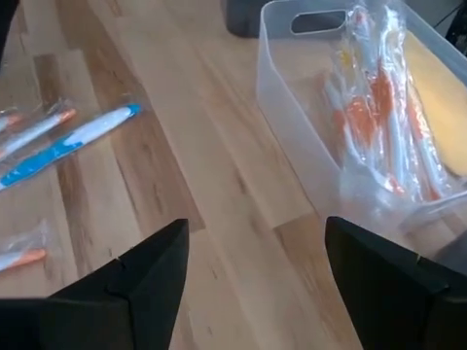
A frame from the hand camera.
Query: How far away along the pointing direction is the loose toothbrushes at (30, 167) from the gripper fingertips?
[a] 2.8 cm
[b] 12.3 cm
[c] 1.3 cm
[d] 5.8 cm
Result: b
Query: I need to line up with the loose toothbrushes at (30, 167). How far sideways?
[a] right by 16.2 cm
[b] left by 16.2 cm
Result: b
